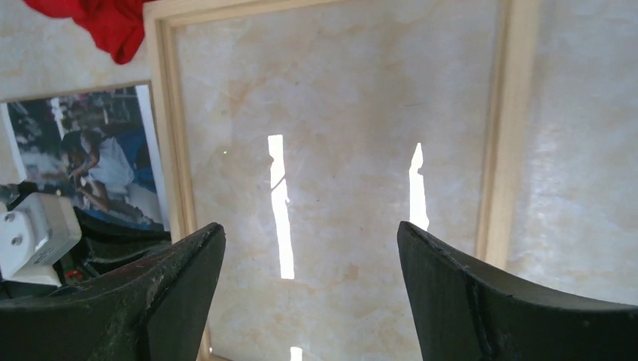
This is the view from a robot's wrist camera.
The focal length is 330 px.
the spot at (125, 179) observed depth - 40 centimetres
the spot at (447, 217) to the spot at (83, 344) depth separation - 21 centimetres
est. distance the spot at (83, 344) to the spot at (447, 217) - 26 centimetres
dist the spot at (353, 342) to the spot at (487, 182) - 21 centimetres
the spot at (167, 127) or the spot at (270, 14) in front - the spot at (270, 14)
foreground pick, the spot at (353, 342) vs the spot at (487, 182) - the spot at (487, 182)
